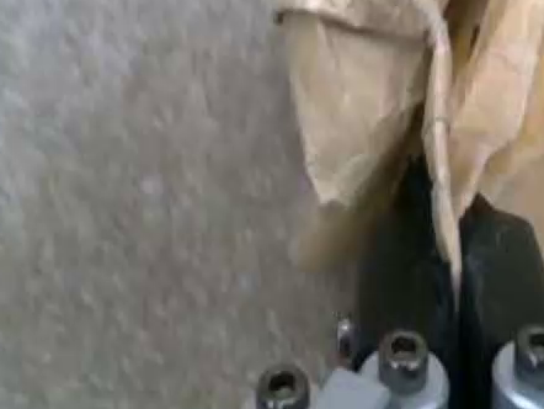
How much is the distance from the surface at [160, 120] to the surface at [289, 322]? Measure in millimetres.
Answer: Straight line: 64 mm.
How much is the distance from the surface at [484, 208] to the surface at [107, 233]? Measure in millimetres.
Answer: Straight line: 115 mm.
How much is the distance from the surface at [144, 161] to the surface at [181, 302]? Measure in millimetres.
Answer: Straight line: 36 mm.
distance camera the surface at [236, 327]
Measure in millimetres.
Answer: 176 mm, roughly.
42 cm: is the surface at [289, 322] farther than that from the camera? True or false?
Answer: False.
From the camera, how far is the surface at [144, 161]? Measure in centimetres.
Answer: The camera is 19.3 cm from the surface at [144, 161].
